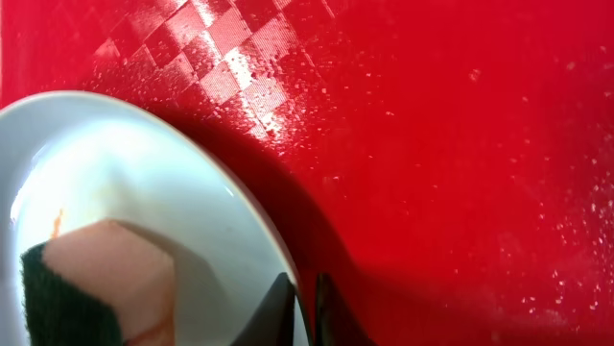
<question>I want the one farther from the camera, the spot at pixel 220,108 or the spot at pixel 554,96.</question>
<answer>The spot at pixel 220,108 is further.</answer>
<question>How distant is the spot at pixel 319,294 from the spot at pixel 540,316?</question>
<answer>About 6.0 centimetres apart.</answer>
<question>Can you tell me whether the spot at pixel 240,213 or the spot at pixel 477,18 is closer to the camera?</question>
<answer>Should be the spot at pixel 477,18.</answer>
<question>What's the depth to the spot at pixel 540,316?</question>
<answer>The camera is 8.3 centimetres from the spot at pixel 540,316.</answer>
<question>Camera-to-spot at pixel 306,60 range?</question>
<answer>9.4 centimetres, roughly.</answer>
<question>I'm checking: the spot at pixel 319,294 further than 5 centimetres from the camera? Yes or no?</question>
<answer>Yes.</answer>
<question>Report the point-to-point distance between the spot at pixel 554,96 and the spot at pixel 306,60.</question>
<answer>Roughly 6.5 centimetres.</answer>
